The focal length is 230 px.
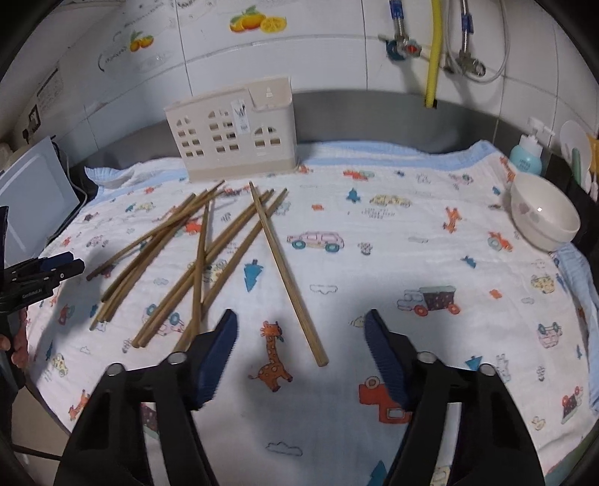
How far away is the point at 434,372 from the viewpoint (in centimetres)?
6.3

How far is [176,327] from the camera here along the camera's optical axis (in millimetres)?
172

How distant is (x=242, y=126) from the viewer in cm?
27.5

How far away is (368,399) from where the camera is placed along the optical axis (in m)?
0.122

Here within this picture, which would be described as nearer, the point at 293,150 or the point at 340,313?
the point at 340,313

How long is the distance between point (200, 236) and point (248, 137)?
159 mm

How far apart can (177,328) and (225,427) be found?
9.4 cm

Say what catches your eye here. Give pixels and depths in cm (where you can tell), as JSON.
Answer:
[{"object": "holder", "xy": [231, 134], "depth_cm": 28.5}, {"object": "lone stick", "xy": [284, 270], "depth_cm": 20.0}, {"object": "cloth", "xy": [374, 262], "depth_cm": 20.1}, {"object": "bowl", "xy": [543, 220]}]

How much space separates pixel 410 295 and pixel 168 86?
530mm

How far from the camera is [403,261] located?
7.79 inches

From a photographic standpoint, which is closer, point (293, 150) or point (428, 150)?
point (293, 150)

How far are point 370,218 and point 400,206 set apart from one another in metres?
0.048

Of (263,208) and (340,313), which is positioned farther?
(263,208)

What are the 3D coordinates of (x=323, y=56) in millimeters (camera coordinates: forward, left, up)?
(288, -43, 342)

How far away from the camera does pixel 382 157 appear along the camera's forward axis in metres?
0.353

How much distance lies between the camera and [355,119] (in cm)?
35.4

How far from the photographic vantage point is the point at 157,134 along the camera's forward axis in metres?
0.363

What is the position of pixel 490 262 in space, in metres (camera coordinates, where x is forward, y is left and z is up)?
(0.181, -0.203, -0.008)
